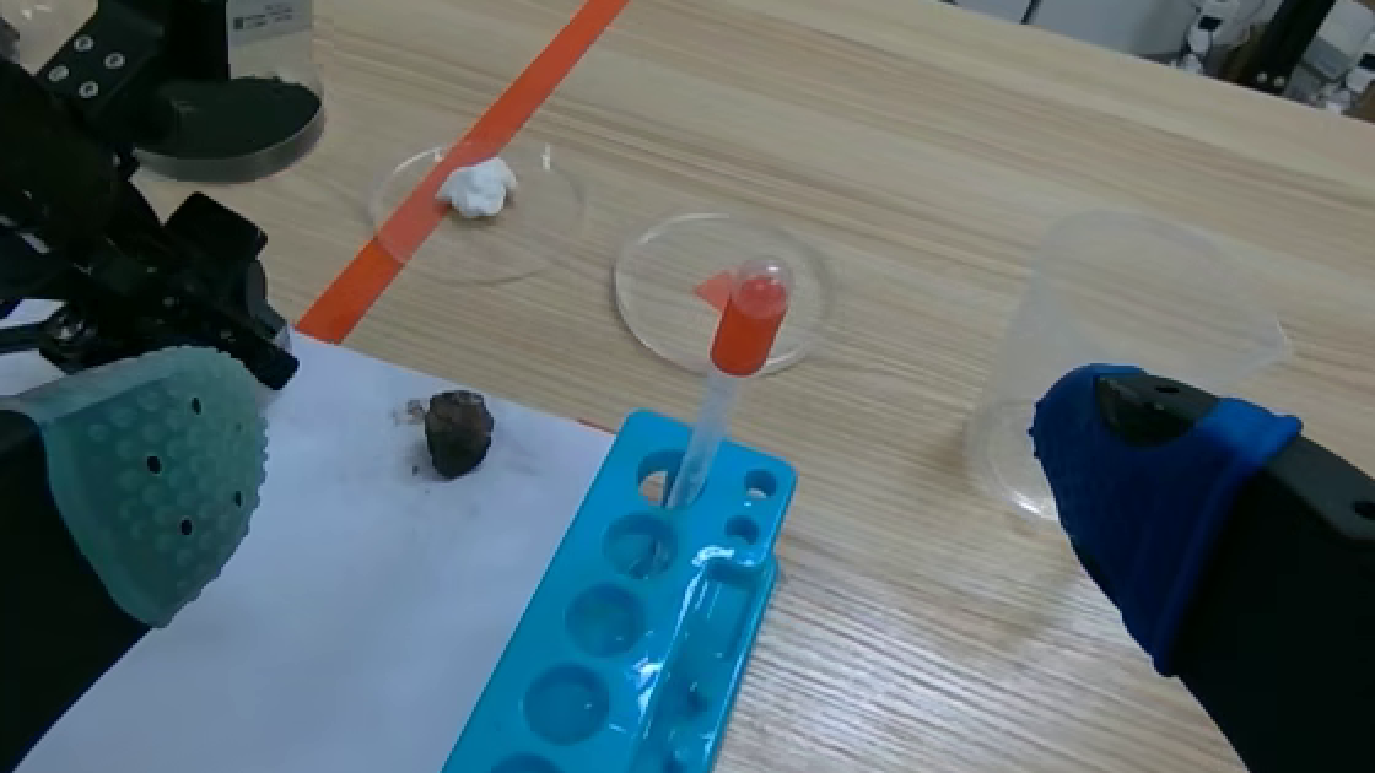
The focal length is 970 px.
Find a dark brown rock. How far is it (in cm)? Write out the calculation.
Pixel: (457, 420)
Edge pixels: (451, 391), (468, 472)
Size in pixels = √((468 − 451)² + (472 − 391)²) = 83 px
Actual size ≈ 2.9 cm
Distance from the camera = focal length × actual size / size in pixels = 970 × 2.9 / 83 = 33.9 cm
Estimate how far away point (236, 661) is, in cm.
28.1
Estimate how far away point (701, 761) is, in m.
0.241
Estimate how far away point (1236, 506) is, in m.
0.087
